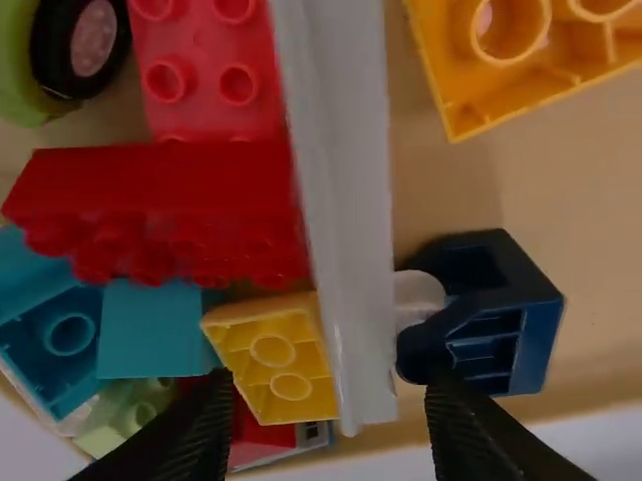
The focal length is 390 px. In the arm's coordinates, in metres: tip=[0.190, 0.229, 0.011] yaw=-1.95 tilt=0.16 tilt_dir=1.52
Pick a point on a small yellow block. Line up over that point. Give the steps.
Small yellow block: at (276, 355)
Going straight down, the gripper lands at: (332, 382)
Offset right in the image: about -0.017 m
Offset up in the image: about -0.004 m
Image right, in the arm's axes = (cos(yaw), sin(yaw)) = (cos(-1.95), sin(-1.95)) = (-0.370, -0.929)
Image up, in the arm's axes = (-sin(yaw), cos(yaw)) = (0.929, -0.370)
Move = offset right * image right + offset up * image up = -0.017 * (-0.370, -0.929) + (-0.004) * (0.929, -0.370) = (0.003, 0.017) m
Target = tip + move = (0.190, 0.229) + (0.003, 0.017) = (0.193, 0.246) m
Length of the move = sqrt(0.003^2 + 0.017^2) = 0.017 m
Lined up before moving (within 0.02 m)? 0.017 < 0.02, so yes
